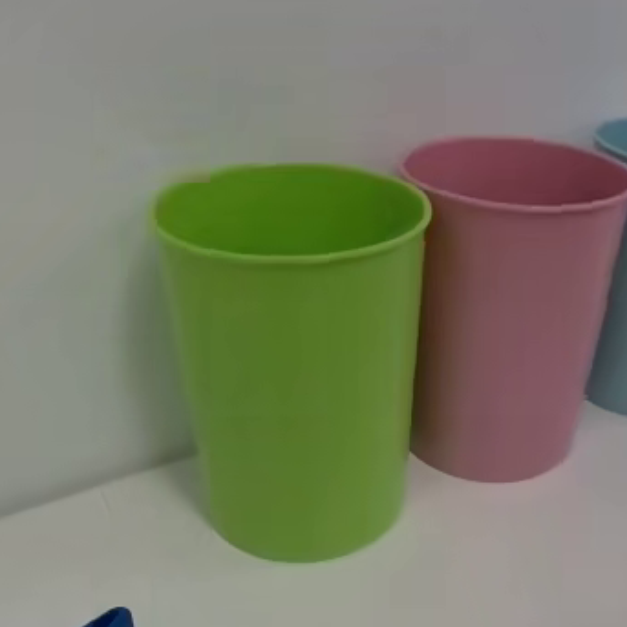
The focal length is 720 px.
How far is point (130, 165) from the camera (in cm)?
45.2
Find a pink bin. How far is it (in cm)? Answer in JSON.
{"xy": [516, 273], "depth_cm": 45.6}
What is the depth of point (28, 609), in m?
0.454
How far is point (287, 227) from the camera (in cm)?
50.0
